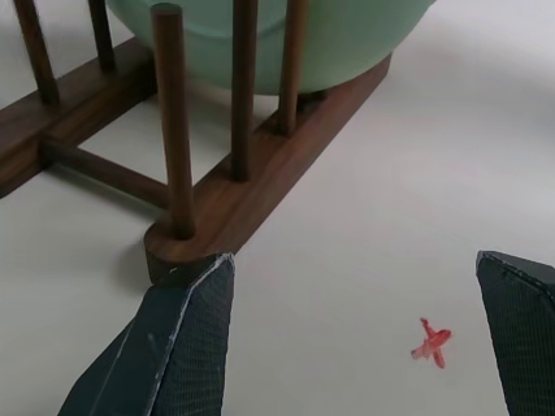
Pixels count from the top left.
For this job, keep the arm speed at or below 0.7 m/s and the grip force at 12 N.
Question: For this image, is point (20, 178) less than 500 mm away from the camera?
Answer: Yes

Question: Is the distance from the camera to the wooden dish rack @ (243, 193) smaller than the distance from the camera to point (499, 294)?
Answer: No

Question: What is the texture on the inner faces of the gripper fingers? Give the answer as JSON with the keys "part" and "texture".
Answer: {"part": "inner faces of the gripper fingers", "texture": "fine ridges"}

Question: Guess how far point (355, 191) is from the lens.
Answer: Roughly 239 mm

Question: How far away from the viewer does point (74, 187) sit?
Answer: Roughly 227 mm

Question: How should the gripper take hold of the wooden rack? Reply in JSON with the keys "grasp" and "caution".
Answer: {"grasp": "close the fingers around one of the upright pegs", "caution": "move slowly so that whatever is resting in the rack does not tip or slide out"}

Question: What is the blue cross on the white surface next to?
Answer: The cross is red, not blue; it's near the right gripper finger.

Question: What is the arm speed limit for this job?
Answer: The arm speed limit is 0.7 m/s.

